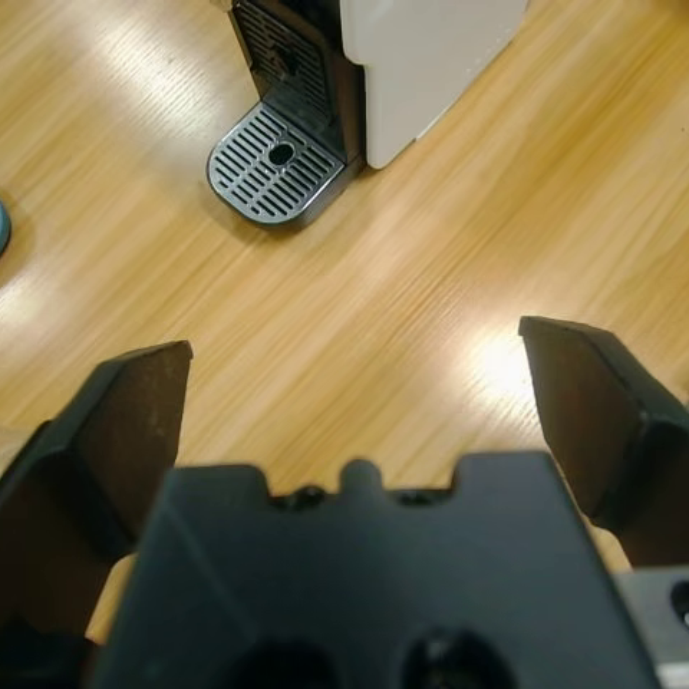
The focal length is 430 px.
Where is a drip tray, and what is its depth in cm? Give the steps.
Location: (269, 171)
Opposite edges: (225, 136), (318, 208)
Size in the image = √((318 - 225)² + (208 - 136)²) = 118 px
Actual size ≈ 8.5 cm
Depth = focal length × actual size / size in the image = 430 × 8.5 / 118 = 31.0 cm
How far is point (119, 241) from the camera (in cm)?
31.8
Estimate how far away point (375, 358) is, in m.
0.298
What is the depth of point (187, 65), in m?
0.345
